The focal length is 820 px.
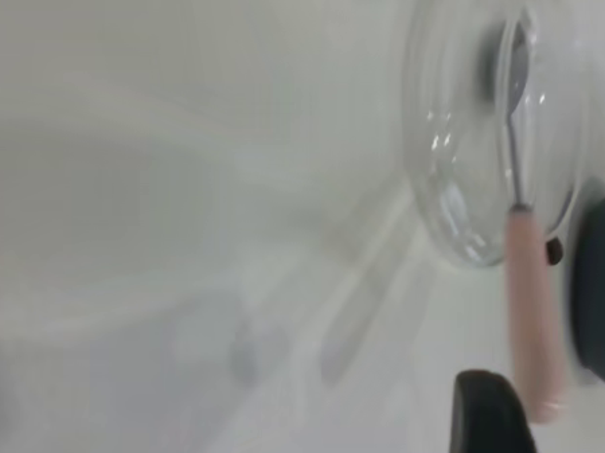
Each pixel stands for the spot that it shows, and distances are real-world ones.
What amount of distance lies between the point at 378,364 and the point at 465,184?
0.238 feet

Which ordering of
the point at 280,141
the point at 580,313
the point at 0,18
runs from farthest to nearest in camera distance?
the point at 580,313 > the point at 280,141 > the point at 0,18

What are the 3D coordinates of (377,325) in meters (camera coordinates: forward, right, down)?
(0.216, 0.020, 0.026)

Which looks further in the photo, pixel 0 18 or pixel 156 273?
pixel 156 273

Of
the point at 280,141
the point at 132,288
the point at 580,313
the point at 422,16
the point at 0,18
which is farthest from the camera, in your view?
the point at 580,313

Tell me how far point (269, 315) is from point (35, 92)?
0.072m

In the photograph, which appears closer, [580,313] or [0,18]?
[0,18]

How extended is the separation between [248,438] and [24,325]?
0.062 m

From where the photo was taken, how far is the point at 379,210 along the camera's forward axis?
0.706ft

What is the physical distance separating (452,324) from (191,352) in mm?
116

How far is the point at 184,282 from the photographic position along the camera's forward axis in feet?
0.516

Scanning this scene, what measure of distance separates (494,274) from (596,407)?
142 millimetres

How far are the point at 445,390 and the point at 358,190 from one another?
8.0 centimetres

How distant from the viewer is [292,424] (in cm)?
18.7

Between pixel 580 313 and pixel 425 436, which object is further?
pixel 580 313

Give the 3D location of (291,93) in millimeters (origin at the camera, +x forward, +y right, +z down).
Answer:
(182, -2, -29)

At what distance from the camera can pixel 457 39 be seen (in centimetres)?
25.1

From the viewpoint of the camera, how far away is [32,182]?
12.9 centimetres

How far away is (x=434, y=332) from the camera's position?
0.244 metres

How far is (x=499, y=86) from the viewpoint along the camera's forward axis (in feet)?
0.919

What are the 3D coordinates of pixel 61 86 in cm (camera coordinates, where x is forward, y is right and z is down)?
(13.3, -3.8, -2.2)

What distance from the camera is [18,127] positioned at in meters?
0.127

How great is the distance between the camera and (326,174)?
0.640 feet
